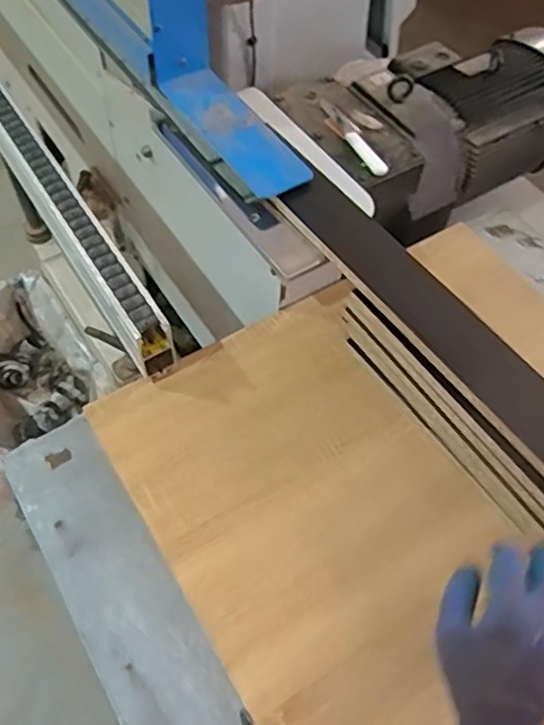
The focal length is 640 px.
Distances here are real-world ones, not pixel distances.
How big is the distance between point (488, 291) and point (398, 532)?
0.368m

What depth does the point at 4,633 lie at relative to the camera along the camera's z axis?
1.326m

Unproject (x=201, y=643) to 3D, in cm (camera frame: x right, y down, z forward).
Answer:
(-6.9, 27.2, 62.1)

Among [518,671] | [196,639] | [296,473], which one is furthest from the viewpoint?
[296,473]

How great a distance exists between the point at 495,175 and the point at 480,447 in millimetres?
584

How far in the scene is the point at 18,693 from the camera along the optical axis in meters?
1.258

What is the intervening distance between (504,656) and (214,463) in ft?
1.189

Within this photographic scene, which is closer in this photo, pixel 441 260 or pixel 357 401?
pixel 357 401

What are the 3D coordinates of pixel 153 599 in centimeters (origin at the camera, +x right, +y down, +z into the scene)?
(-11.9, 23.8, 64.5)

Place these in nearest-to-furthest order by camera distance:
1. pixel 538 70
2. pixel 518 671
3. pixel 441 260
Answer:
pixel 518 671 < pixel 441 260 < pixel 538 70

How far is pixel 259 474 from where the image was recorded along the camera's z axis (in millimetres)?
712

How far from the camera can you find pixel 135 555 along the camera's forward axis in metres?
0.669

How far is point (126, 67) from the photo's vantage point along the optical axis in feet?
3.099

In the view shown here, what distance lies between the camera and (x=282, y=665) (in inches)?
23.91

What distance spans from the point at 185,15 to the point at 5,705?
49.60 inches

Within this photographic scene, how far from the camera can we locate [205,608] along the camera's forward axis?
636 mm

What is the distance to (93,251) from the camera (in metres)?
0.746

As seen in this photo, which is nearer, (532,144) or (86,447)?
(86,447)

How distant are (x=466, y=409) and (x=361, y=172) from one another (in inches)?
14.91

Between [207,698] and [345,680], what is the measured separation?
129 mm

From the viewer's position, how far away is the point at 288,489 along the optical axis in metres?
0.702

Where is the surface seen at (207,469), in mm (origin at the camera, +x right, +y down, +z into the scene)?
(-72, 120, 714)

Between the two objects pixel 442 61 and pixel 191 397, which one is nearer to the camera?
pixel 191 397
